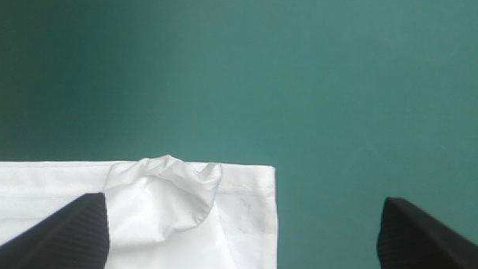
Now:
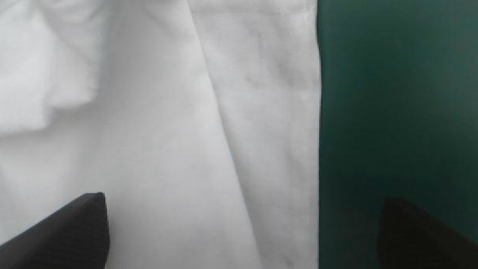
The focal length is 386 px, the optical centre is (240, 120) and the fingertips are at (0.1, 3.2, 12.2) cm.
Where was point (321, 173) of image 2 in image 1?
out of view
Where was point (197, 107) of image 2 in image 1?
[216, 241]
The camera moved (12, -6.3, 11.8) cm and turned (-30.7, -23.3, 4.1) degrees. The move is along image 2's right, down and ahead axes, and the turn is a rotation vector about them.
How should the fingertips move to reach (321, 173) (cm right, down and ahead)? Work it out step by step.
In image 1: out of view, so can't triangulate
Estimated depth ≈ 14.0 cm
Right of the camera = (x − centre x) × depth ÷ focal length = (321 − 240) × 14.0 ÷ 386 = 2.9 cm
Down from the camera = (y − centre y) × depth ÷ focal length = (173 − 120) × 14.0 ÷ 386 = 1.9 cm
From the fingertips = (right, down, depth) − fingertips = (2.9, 1.9, 14.0) − (0.1, 3.2, 12.2) = (2.8, -1.3, 1.8) cm
Would closing now pinch that exact spot? no
